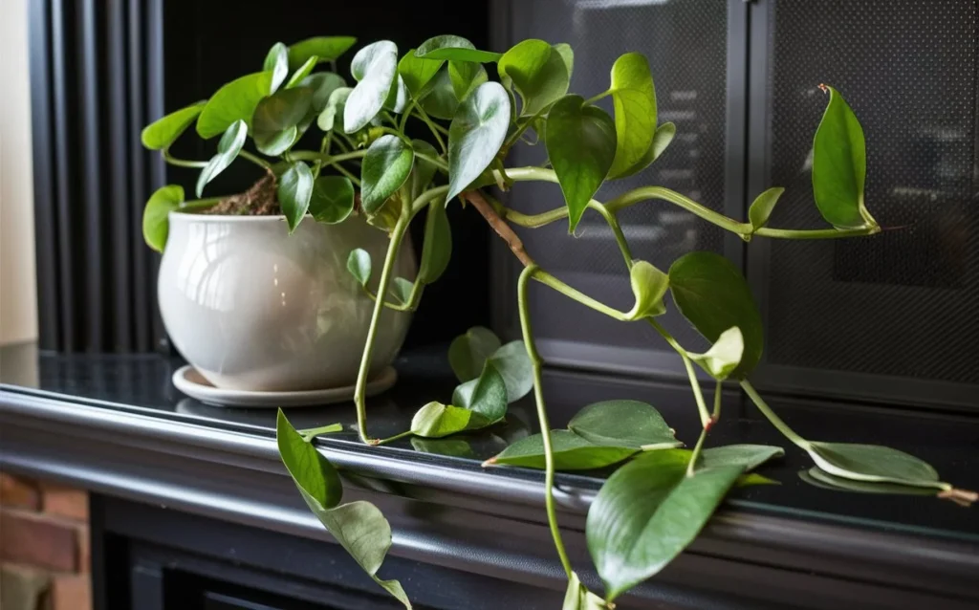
**Would you say the heart-shaped leaf at (650, 516) or the white ceramic pot at (275, 299) is farther from the camera?
A. the white ceramic pot
B. the heart-shaped leaf**
A

**What's the depth of the white saucer at (271, 398) in this frame?
A. 25 inches
B. 46 inches**
B

**Length of the green stem at (540, 411)?
A. 4 inches
B. 2 inches
C. 7 inches
D. 1 inch**
C

